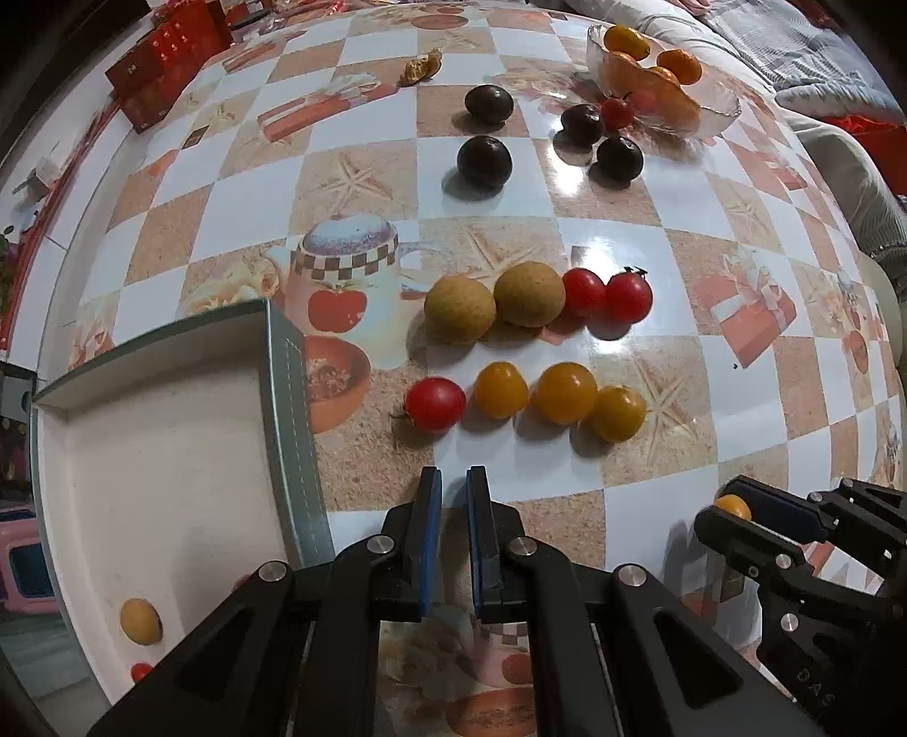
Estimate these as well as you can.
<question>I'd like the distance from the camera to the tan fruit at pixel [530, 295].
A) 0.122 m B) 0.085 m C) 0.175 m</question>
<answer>A)</answer>
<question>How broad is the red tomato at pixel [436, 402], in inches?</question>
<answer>0.8 in</answer>
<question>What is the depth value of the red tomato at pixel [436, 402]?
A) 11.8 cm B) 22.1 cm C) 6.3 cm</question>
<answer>A)</answer>
